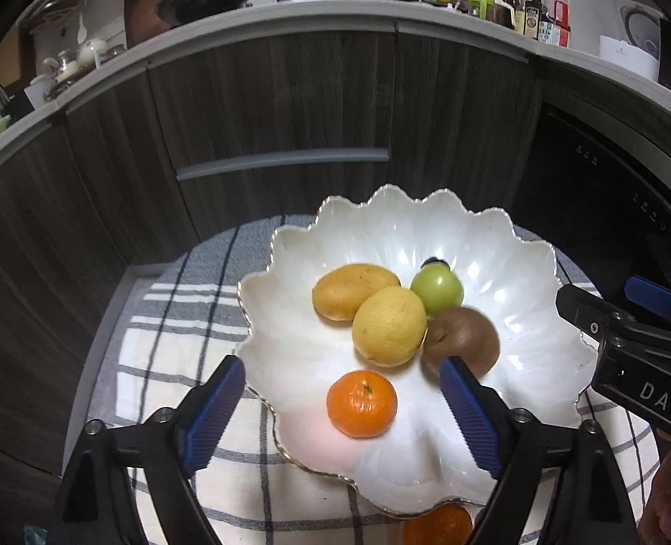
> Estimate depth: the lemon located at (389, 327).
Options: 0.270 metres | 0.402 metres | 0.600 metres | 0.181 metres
0.181 metres
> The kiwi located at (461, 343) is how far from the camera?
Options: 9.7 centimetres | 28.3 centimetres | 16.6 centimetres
16.6 centimetres
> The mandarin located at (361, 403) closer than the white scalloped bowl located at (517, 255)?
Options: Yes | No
Yes
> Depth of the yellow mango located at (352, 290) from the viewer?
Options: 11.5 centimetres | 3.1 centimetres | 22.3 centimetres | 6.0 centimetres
22.3 centimetres
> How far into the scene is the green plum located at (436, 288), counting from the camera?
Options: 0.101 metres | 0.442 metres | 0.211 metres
0.211 metres
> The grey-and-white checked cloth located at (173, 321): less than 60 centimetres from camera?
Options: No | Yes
Yes
